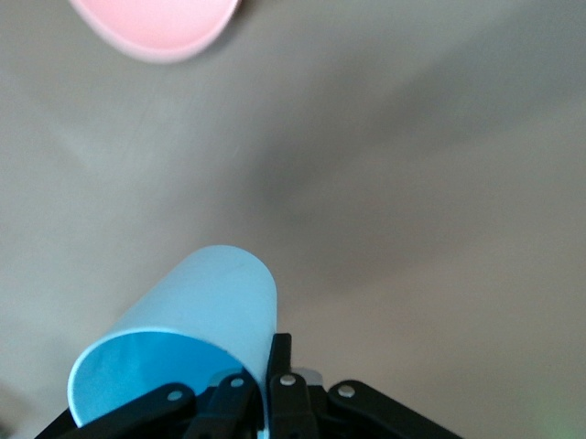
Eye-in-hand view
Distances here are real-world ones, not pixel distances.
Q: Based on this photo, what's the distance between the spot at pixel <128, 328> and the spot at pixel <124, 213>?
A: 33.6 cm.
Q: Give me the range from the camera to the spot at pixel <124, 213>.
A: 41.1 cm.
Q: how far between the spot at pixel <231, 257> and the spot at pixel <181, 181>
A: 22.9 cm.
